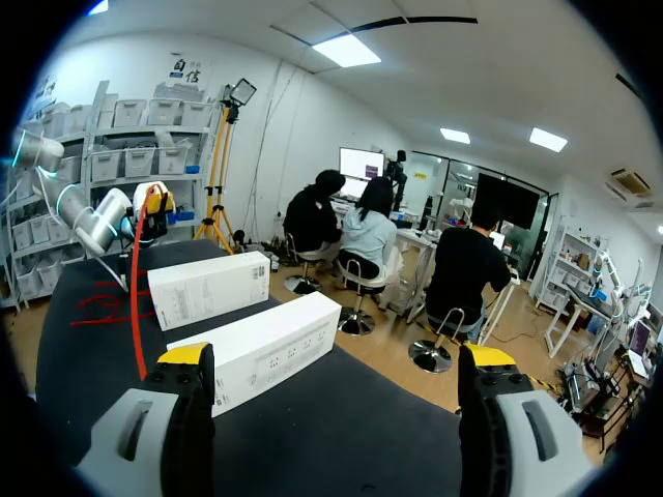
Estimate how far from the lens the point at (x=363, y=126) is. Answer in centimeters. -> 366.8 cm
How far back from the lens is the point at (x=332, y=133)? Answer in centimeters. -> 318.0 cm
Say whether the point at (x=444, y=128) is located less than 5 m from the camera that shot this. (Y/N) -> Y
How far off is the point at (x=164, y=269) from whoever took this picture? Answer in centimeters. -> 33.2 cm
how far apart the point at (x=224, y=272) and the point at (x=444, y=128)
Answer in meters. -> 4.629 m
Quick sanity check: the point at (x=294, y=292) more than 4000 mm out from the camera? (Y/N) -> N
